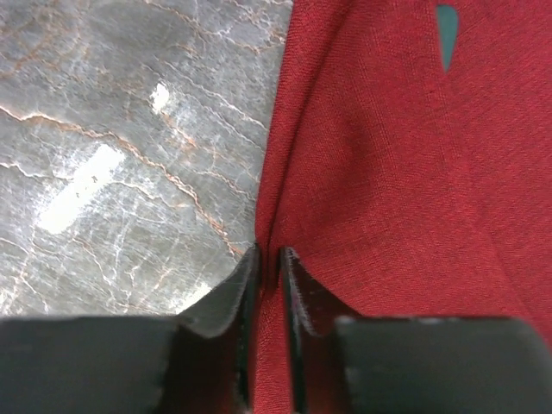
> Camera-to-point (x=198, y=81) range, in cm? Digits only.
13.4
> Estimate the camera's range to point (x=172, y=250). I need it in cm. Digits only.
15.0
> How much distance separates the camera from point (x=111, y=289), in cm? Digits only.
15.1
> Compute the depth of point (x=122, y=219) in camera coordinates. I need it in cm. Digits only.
14.4
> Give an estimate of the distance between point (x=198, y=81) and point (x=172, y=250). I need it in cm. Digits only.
7.3
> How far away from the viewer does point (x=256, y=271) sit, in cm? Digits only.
12.5
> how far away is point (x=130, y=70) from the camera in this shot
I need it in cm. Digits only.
13.0
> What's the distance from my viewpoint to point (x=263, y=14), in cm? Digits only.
13.1
